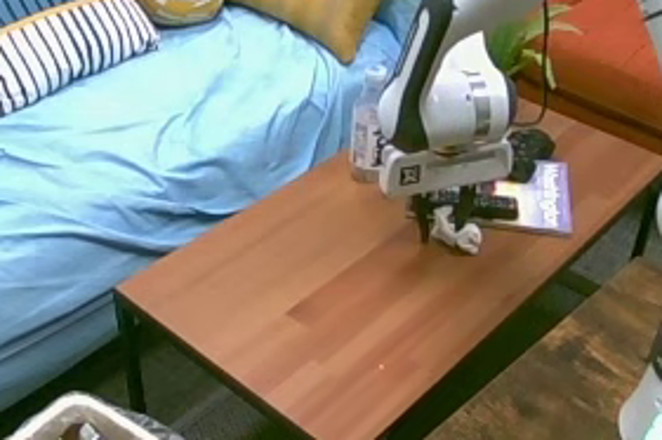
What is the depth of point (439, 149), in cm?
119.4
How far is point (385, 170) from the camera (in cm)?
135.1
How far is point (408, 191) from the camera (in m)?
1.37
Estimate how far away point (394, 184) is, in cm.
135.8
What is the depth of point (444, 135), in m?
1.18
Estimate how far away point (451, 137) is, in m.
1.19
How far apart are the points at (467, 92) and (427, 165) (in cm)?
19.4
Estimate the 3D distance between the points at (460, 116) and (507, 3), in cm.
18.5
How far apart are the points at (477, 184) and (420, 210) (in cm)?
9.3
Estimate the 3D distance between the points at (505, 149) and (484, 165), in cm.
3.9
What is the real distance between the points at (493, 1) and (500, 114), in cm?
20.0
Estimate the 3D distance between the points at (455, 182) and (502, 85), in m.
0.22
